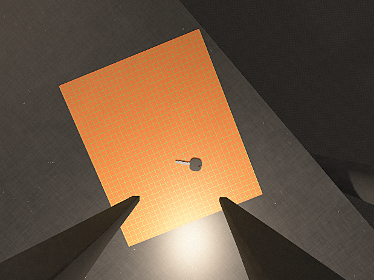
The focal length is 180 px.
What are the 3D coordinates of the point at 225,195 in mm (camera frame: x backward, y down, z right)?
(-388, 120, 83)

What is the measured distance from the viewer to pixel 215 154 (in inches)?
15.05

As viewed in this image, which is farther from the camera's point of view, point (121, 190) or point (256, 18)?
point (256, 18)

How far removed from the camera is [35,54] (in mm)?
371

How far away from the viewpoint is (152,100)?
376mm

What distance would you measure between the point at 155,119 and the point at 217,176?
0.179m

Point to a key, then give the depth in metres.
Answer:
(192, 164), 0.381 metres

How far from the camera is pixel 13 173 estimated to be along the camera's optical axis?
0.388m

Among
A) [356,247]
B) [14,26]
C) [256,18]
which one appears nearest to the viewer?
[14,26]

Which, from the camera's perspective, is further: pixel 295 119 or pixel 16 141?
pixel 295 119

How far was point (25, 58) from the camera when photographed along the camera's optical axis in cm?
37.2

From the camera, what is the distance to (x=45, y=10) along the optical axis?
36.6cm

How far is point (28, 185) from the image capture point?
0.390 metres

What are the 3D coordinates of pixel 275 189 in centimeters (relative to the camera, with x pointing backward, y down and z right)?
(-38.8, 10.9, 19.4)

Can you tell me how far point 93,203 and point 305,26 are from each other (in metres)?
1.637

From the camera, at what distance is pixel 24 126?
0.381 m

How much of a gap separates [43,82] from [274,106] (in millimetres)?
1306

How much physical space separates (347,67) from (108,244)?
5.710 feet
